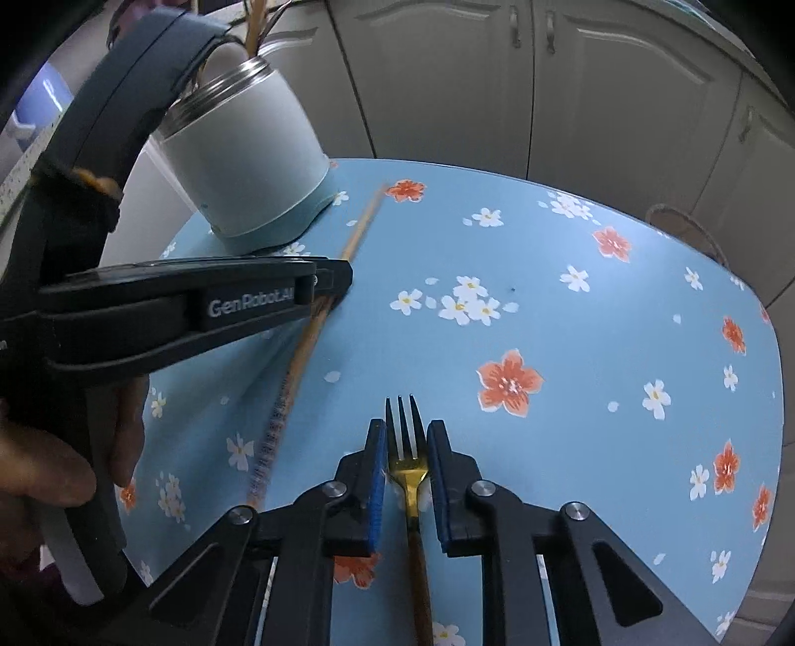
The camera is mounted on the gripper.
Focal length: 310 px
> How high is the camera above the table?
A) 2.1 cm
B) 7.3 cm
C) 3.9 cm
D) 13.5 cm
D
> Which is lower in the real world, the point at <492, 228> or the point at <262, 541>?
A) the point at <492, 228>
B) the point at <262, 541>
A
